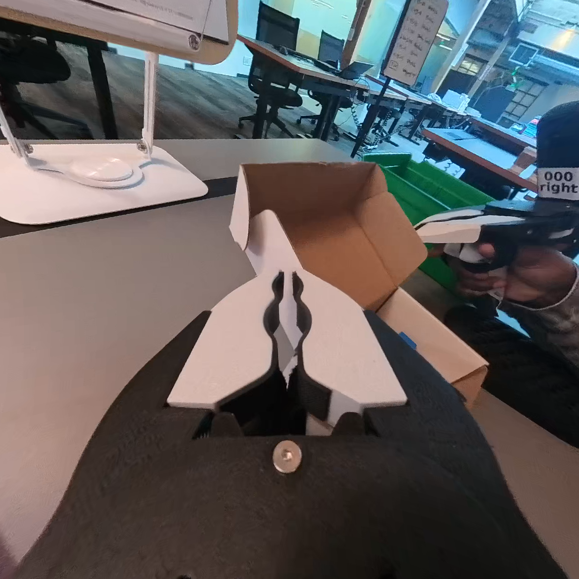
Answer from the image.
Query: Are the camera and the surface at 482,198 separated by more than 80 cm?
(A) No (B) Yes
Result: (A)
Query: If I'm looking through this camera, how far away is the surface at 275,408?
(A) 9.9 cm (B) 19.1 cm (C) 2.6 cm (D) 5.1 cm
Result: (B)
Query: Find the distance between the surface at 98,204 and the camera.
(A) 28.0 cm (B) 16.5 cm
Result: (A)
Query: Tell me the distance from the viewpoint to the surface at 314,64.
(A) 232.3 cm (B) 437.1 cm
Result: (A)
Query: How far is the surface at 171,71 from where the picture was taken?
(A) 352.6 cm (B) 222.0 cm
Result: (A)
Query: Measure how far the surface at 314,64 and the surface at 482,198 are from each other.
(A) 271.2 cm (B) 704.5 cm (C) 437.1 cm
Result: (A)
